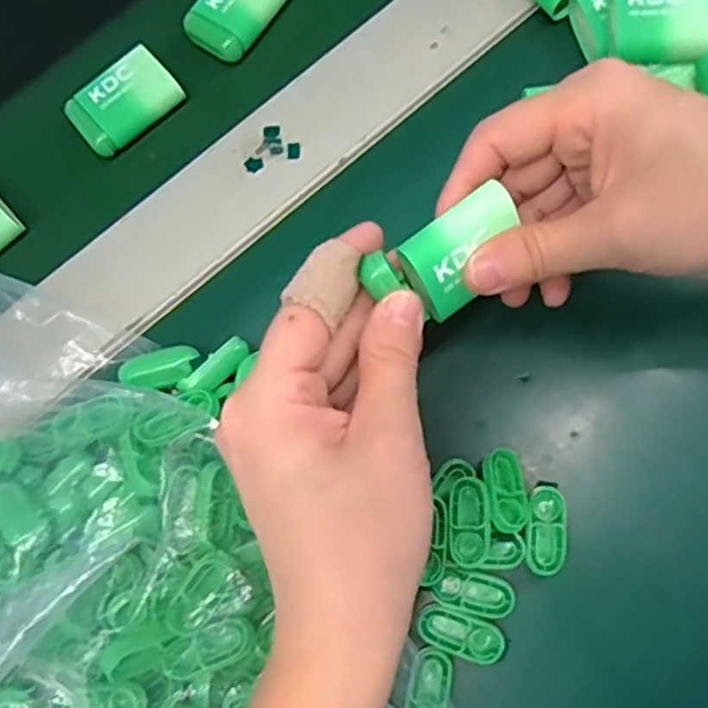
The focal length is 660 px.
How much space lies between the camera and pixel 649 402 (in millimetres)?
275

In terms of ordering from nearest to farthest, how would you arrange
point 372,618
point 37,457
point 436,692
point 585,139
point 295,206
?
point 372,618 < point 585,139 < point 436,692 < point 37,457 < point 295,206

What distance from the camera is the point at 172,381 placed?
10.91 inches

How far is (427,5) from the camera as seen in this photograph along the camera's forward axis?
1.096ft

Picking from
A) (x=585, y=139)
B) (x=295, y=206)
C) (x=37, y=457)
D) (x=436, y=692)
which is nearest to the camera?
(x=585, y=139)

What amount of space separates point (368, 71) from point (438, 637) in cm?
25.9

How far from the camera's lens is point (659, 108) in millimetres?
195

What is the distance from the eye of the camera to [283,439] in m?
0.187

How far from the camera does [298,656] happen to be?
0.614 feet

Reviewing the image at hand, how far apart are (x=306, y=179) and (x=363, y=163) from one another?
28mm

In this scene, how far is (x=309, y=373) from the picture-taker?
0.663 ft

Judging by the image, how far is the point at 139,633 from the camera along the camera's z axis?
24.2 cm

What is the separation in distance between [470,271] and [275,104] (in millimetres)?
160

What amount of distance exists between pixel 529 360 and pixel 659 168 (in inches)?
4.48

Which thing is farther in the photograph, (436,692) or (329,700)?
(436,692)

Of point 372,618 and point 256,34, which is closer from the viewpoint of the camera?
point 372,618

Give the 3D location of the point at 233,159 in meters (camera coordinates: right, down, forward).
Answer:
(-0.056, -0.091, 0.321)

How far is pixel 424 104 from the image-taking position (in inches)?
12.58

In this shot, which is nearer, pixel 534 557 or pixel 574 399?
pixel 534 557

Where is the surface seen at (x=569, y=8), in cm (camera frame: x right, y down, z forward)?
(10.3, -16.3, 31.4)

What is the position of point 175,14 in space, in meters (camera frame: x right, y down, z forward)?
(-0.088, -0.169, 0.348)

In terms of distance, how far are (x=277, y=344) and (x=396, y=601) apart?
0.083 meters

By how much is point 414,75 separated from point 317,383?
18.9cm
